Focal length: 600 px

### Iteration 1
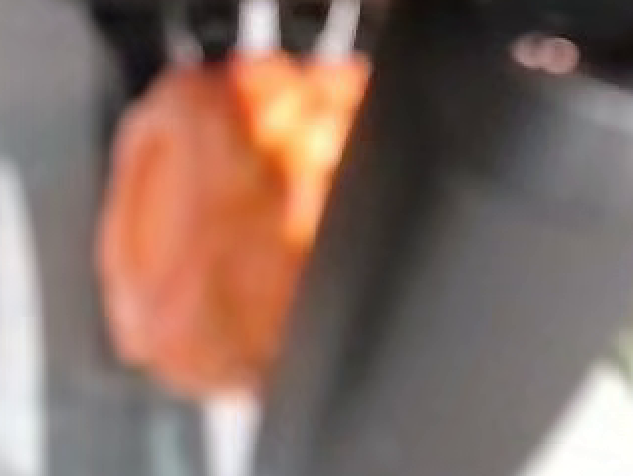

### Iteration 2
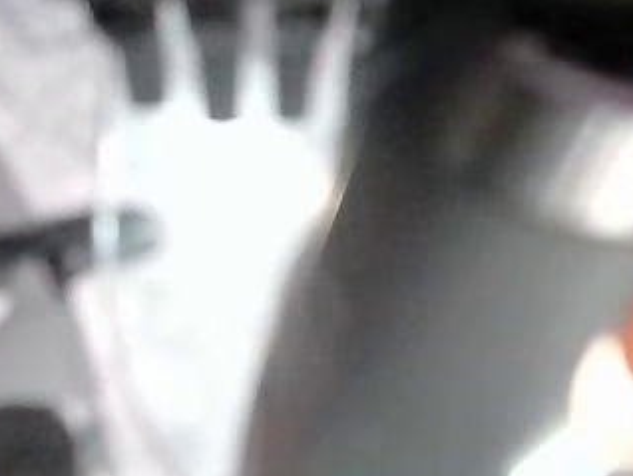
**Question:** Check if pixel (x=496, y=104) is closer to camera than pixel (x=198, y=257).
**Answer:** yes

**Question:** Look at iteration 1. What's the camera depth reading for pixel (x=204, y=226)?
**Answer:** 91 mm

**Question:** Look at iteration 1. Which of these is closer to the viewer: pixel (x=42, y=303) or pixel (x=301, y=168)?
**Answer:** pixel (x=301, y=168)

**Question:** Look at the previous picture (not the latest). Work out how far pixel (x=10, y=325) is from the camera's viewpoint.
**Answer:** 137 mm

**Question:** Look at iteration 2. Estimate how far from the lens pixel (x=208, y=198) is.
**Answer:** 272 mm

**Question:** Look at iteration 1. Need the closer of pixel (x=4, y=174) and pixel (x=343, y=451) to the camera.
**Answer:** pixel (x=343, y=451)

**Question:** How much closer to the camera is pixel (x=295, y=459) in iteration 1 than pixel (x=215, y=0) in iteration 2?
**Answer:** 72 mm

